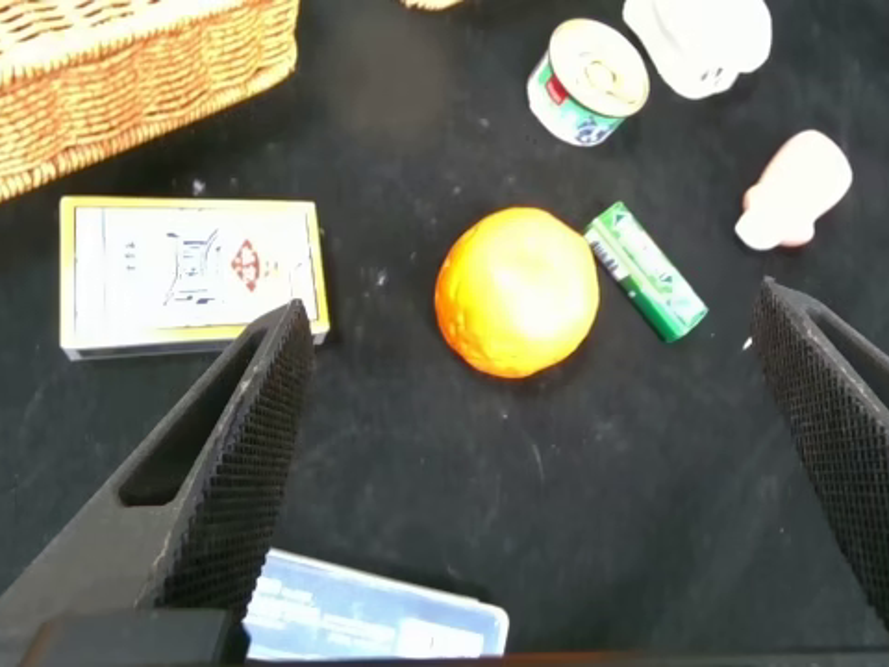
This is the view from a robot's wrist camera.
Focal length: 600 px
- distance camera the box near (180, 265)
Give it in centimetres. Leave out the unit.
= 23.6
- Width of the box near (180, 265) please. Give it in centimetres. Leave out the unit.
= 6.3
